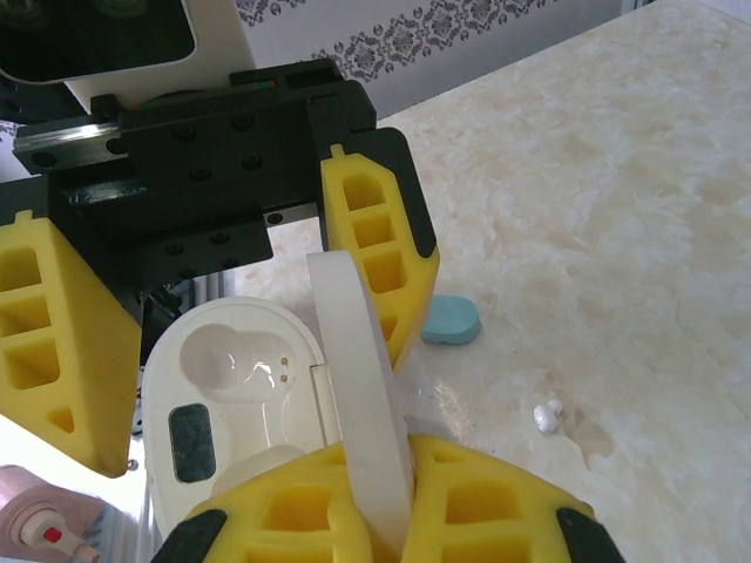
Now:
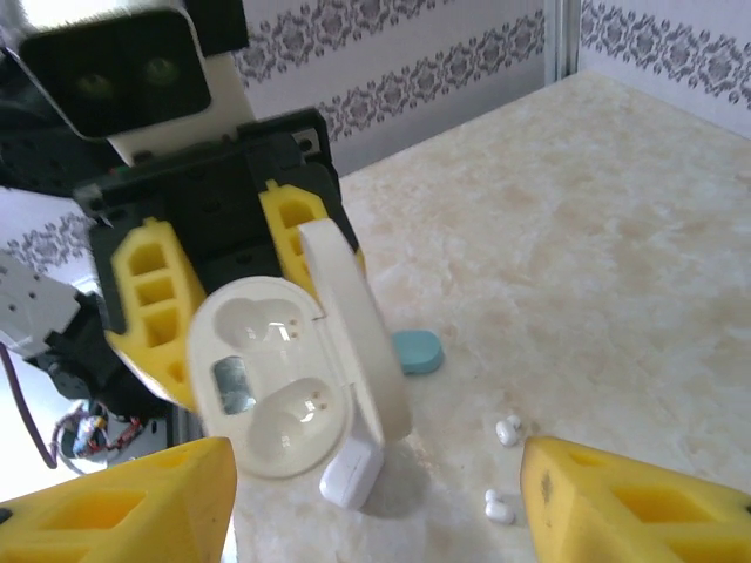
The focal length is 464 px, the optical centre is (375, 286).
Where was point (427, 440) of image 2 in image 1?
[456, 418]
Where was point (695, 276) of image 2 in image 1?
out of view
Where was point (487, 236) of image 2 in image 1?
[539, 192]
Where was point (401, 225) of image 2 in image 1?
[443, 176]
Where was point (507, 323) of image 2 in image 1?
[555, 293]
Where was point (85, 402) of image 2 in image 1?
hidden
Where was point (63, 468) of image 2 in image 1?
hidden
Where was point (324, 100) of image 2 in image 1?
[364, 29]
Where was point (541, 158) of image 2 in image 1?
[610, 103]
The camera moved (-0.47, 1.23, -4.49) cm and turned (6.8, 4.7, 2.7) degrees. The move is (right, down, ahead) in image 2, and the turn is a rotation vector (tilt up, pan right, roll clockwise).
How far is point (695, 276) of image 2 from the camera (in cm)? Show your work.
Match in image 1: out of view, so can't triangulate
Estimated depth ≈ 45.4 cm
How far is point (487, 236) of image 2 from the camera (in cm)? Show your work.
Match in image 1: (539, 192)
Lens distortion: small
With the camera's turn undone = (539, 192) rotated by (-6.8, -4.7, -2.7) degrees = (492, 243)
Parallax in y = 243 - 236 = 7 px, too small to triangulate
Estimated depth ≈ 56.9 cm
